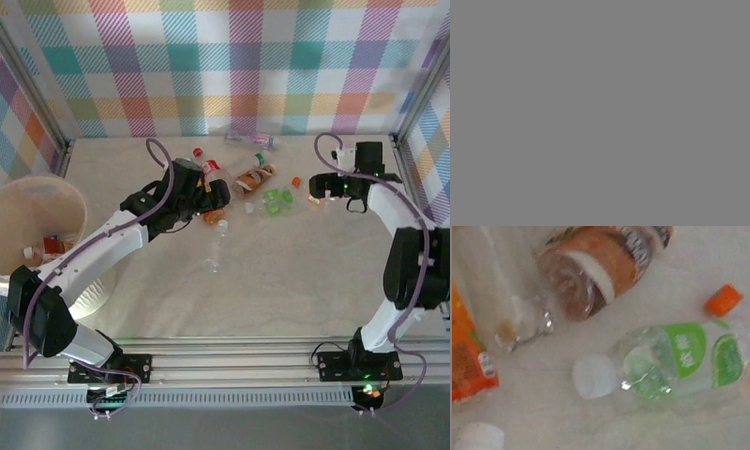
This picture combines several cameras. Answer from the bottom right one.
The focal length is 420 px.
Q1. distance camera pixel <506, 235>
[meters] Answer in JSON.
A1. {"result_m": 0.280}

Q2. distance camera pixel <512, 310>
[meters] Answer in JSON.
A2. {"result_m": 0.266}

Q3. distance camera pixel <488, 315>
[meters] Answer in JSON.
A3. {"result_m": 0.268}

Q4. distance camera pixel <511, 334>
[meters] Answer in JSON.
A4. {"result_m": 0.269}

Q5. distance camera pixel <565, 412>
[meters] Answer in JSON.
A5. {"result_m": 0.322}

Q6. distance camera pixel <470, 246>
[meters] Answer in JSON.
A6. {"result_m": 0.273}

